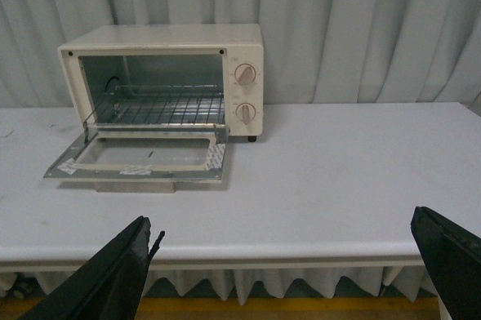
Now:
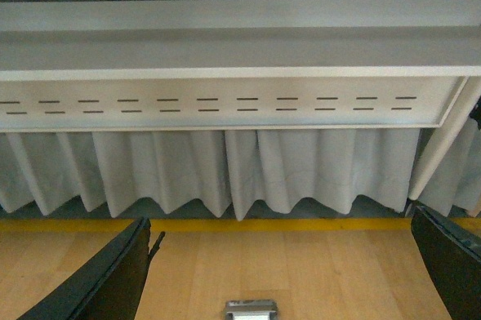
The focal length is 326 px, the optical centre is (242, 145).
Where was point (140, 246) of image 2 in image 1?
on the gripper
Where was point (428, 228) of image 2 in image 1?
on the gripper
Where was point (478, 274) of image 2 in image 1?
on the gripper
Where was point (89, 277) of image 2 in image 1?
on the gripper
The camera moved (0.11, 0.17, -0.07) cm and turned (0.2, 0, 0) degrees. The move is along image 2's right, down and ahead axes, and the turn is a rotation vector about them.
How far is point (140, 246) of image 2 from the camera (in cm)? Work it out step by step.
Match in image 1: it moves with the camera, so can't triangulate
Depth by eye ≈ 9.1 cm
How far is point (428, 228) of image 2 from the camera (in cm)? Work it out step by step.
Match in image 1: it moves with the camera, so can't triangulate
Depth by eye ≈ 9.1 cm
